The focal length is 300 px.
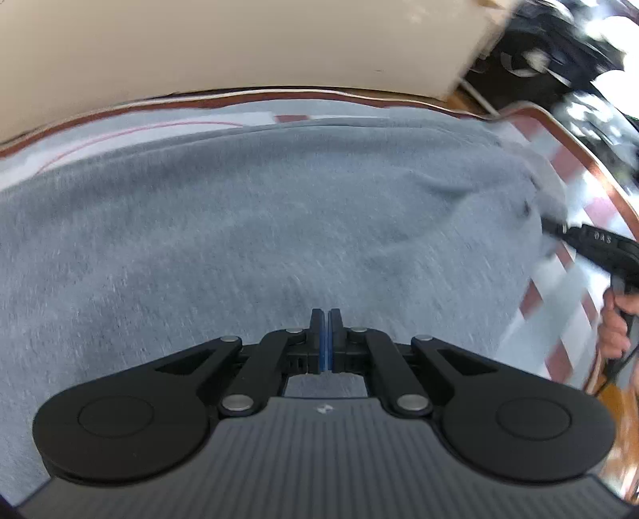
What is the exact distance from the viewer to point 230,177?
0.691ft

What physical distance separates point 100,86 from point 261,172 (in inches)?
9.31

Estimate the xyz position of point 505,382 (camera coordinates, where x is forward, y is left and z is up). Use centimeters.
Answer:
(6.4, -4.9, -3.2)

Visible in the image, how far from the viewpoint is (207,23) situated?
22.5 centimetres

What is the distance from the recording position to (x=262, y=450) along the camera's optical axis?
0.049m

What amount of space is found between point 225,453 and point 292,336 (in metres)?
0.057

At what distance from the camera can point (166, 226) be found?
0.183 meters

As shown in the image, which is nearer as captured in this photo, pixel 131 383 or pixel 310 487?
pixel 310 487

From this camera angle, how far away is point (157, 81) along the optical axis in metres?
0.254

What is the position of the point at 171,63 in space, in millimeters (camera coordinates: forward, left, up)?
(245, 171, 224)

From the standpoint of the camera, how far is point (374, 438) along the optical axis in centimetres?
5.2

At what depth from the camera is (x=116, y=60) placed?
203mm

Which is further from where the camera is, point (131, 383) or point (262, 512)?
point (131, 383)

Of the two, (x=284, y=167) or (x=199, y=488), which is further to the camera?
(x=284, y=167)

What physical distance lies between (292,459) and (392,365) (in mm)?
41

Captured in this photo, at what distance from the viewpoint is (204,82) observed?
289mm

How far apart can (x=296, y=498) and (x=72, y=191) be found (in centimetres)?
23.4

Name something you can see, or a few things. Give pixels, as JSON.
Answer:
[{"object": "red-and-white checked cloth", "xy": [559, 319]}, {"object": "grey knit garment", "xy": [280, 200]}, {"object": "cream panel", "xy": [240, 40]}]
